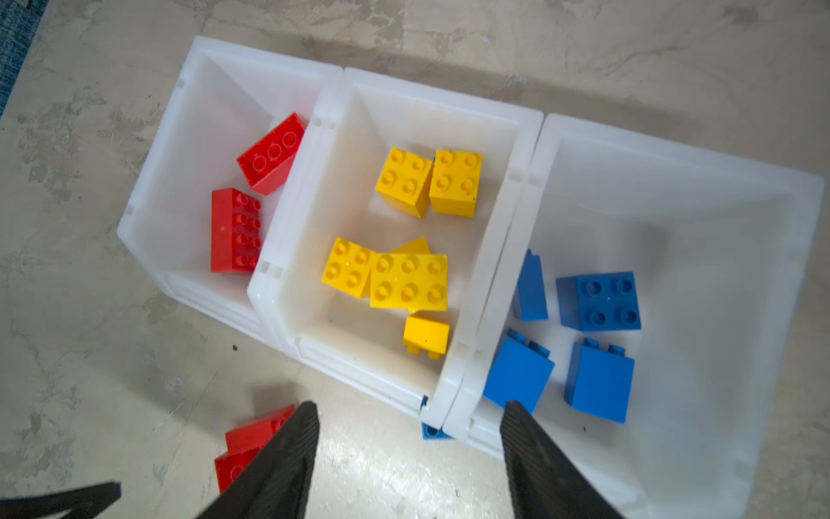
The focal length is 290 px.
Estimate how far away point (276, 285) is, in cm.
17.1
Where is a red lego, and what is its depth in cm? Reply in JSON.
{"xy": [234, 225], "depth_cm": 24.1}
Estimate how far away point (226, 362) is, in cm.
25.9
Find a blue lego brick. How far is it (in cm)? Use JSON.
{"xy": [598, 298], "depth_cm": 17.2}
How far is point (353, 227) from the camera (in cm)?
23.3
